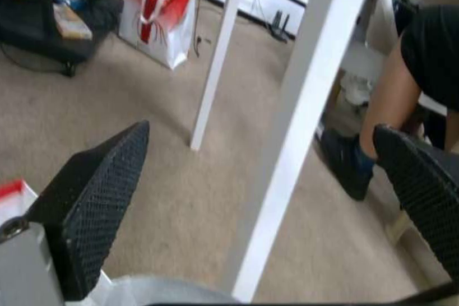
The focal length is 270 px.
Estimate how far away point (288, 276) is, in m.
0.642
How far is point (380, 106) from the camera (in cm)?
95.4
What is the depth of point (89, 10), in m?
1.135
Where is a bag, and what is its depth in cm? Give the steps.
Location: (158, 14)
Edges: (125, 1), (194, 15)
Span in pixels = √((194 − 125)² + (15 − 1)²) = 70 px
Real span ≈ 30.5 cm
Depth = focal length × real span ÷ span in pixels = 270 × 30.5 ÷ 70 = 117.6 cm
